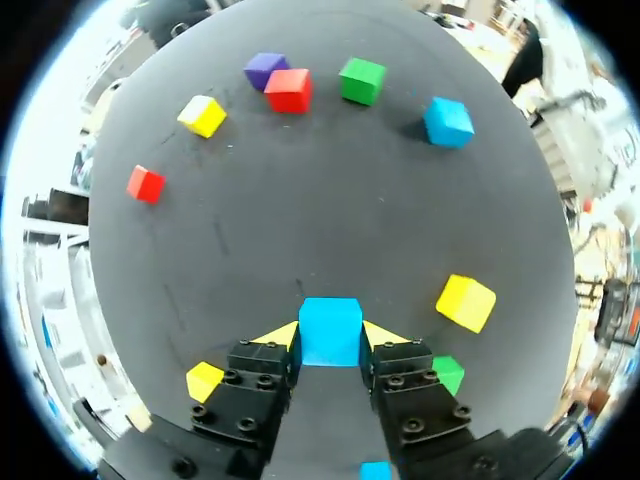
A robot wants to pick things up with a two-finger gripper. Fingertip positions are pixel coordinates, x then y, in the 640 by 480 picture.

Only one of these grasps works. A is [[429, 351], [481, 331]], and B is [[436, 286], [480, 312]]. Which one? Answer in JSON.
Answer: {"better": "B", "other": "slips"}

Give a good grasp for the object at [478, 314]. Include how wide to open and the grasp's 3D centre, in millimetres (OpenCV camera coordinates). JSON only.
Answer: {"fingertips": [[428, 273], [484, 324]], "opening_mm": 77, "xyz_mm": [102, 44, 138]}

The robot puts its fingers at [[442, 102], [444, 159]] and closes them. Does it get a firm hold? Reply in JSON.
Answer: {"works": true}

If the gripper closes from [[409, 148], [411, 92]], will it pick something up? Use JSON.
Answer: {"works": false, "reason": "slips"}

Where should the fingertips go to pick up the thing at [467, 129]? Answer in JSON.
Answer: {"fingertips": [[424, 95], [470, 168]]}

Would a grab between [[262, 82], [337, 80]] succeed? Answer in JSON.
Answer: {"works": false, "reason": "blocked"}

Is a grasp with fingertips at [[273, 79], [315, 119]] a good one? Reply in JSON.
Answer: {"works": false, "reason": "blocked"}

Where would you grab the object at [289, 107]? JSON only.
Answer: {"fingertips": [[255, 98], [333, 98]]}

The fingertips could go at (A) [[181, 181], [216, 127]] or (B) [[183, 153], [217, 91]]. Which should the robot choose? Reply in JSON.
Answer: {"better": "B", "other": "finger_hits_object"}

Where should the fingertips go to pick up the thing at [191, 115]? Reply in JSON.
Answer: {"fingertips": [[188, 145], [225, 98]]}

